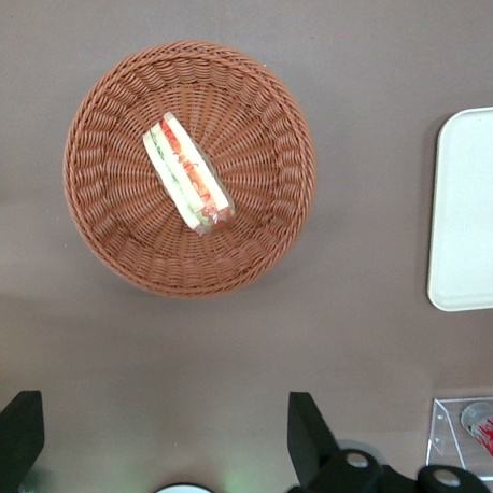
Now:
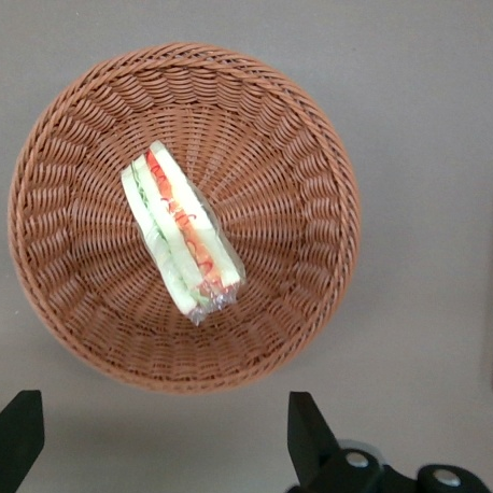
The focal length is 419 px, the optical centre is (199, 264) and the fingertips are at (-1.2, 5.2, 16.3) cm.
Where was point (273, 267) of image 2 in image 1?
[256, 204]
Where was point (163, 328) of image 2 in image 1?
[175, 253]
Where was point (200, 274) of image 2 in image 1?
[202, 202]
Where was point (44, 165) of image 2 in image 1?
[88, 132]
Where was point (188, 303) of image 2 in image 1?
[194, 221]
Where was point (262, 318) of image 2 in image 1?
[248, 242]
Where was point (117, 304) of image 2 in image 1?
[141, 235]
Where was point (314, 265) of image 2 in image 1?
[285, 201]
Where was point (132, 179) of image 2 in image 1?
[151, 140]
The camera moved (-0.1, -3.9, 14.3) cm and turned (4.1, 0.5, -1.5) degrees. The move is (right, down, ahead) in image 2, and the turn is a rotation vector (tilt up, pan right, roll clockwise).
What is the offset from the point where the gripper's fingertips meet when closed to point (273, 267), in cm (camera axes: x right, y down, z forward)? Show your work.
Match in image 1: (256, 204)
Lens distortion: small
Corrected for the turn = (256, 204) rotated by (-4.1, -0.5, 1.5) degrees = (253, 236)
Shift in y = 236 − 267 = -31 px
Pixels from centre = 236 − 264 = -28 px
Depth = (focal length × move down − pixels from centre × move ahead) ÷ shift = (419 × (-3.9) − (-28) × 14.3) ÷ (-31) = (-1634.1 − (-400.4)) ÷ (-31) = -1233.7 ÷ (-31) = 39.8 cm
Right of the camera = (x − centre x) × depth ÷ focal length = (273 − 199) × 39.8 ÷ 419 = 7.0 cm
Down from the camera = (y − centre y) × depth ÷ focal length = (267 − 264) × 39.8 ÷ 419 = 0.3 cm
From the fingertips = (right, down, depth) − fingertips = (7.0, 0.3, 39.8) − (-1.2, 5.2, 16.3) = (8.2, -4.9, 23.5) cm
Would closing now pinch that exact spot? no
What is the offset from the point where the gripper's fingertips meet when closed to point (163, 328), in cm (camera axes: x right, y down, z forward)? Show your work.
Match in image 1: (175, 253)
Lens distortion: small
Corrected for the turn = (175, 253) rotated by (-4.1, -0.5, 1.5) degrees = (171, 282)
Shift in y = 282 − 328 = -46 px
Pixels from centre = 282 − 264 = 18 px
Depth = (focal length × move down − pixels from centre × move ahead) ÷ shift = (419 × (-3.9) − 18 × 14.3) ÷ (-46) = (-1634.1 − 257.4) ÷ (-46) = -1891.5 ÷ (-46) = 41.1 cm
Right of the camera = (x − centre x) × depth ÷ focal length = (163 − 199) × 41.1 ÷ 419 = -3.5 cm
Down from the camera = (y − centre y) × depth ÷ focal length = (328 − 264) × 41.1 ÷ 419 = 6.3 cm
From the fingertips = (right, down, depth) − fingertips = (-3.5, 6.3, 41.1) − (-1.2, 5.2, 16.3) = (-2.3, 1.1, 24.8) cm
Would closing now pinch that exact spot? no
